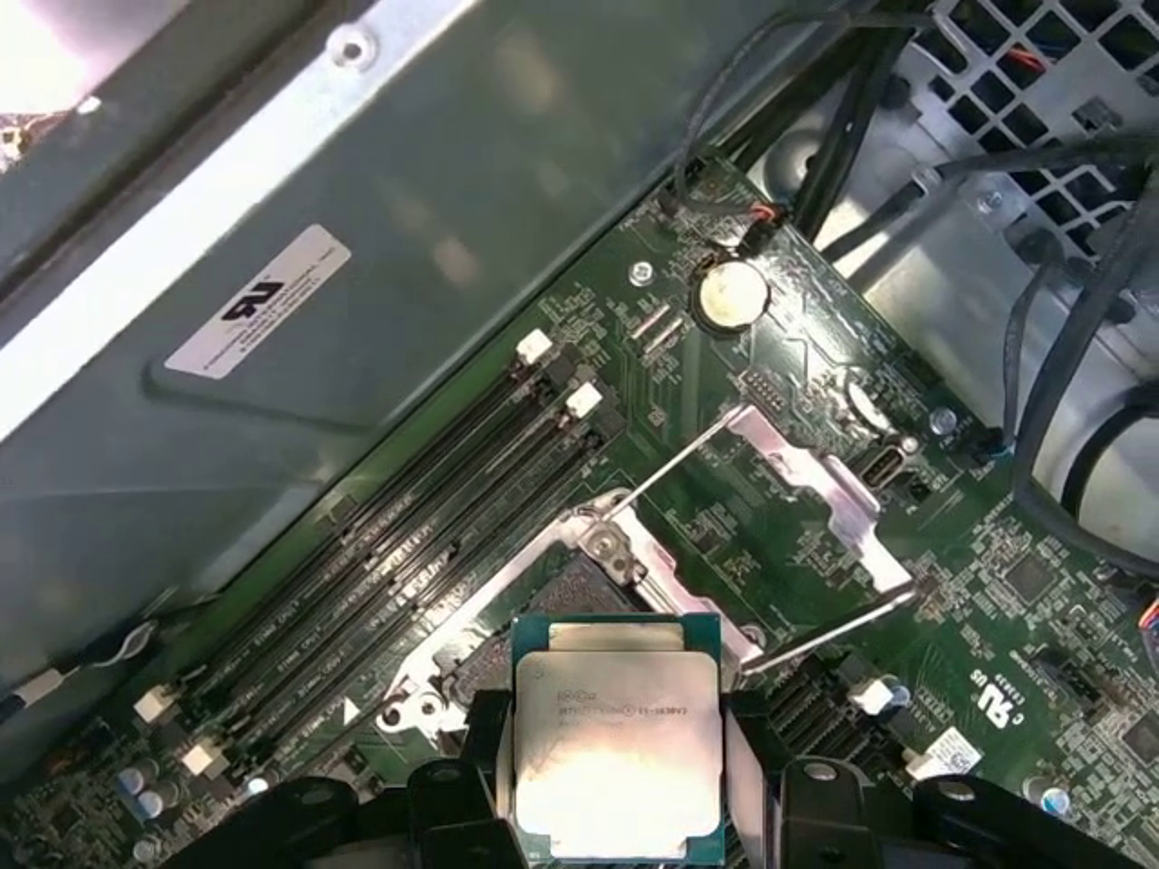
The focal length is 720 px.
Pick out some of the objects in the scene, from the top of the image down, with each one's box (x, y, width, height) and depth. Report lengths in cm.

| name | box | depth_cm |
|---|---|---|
| black cable | [793, 29, 122, 214] | 22.6 |
| black cable | [721, 33, 141, 139] | 23.3 |
| black cable | [822, 134, 337, 129] | 18.1 |
| black cable | [1012, 170, 147, 408] | 14.7 |
| green computer motherboard | [4, 196, 1155, 673] | 21.2 |
| black cable | [1059, 382, 100, 138] | 22.2 |

